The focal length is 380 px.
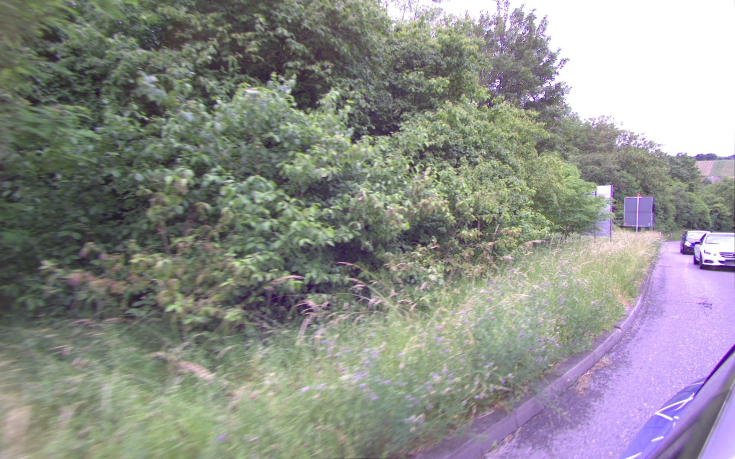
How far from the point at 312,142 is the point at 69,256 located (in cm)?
284

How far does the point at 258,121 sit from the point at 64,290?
8.85 feet

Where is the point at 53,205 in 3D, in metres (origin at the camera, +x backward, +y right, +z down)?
(-4.54, -3.69, -0.23)

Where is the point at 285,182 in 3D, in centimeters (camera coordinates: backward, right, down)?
(-395, -80, -42)

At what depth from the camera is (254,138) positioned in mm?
4522

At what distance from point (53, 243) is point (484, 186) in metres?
5.99

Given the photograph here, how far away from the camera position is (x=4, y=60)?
2392 mm

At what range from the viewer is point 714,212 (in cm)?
7955

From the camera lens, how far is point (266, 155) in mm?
4630

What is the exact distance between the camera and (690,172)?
3094 inches

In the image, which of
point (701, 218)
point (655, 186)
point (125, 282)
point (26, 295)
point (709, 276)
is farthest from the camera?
point (701, 218)

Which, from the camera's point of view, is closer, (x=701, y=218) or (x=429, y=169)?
(x=429, y=169)

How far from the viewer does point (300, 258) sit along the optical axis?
409cm

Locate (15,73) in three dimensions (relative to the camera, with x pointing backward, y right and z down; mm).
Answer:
(-2472, -2256, -949)

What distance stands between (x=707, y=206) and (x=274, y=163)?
318 ft

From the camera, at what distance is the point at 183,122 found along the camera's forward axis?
343 centimetres

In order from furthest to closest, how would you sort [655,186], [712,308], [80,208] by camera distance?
[655,186]
[712,308]
[80,208]

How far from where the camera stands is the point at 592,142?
54906 mm

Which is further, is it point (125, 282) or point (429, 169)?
point (429, 169)

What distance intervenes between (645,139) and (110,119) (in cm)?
7194

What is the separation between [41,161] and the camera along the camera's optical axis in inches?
148

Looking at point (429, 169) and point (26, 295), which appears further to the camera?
point (429, 169)

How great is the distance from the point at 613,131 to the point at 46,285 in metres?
63.8
